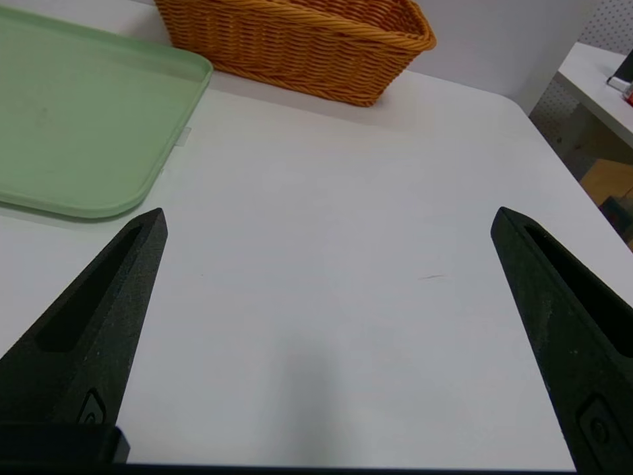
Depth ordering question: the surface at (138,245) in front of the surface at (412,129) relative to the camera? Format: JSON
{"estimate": true}

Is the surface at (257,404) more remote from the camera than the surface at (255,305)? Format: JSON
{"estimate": false}

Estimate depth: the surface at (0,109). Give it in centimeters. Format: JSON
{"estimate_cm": 30.5}

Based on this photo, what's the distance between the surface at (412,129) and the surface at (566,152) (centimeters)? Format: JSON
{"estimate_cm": 60.8}

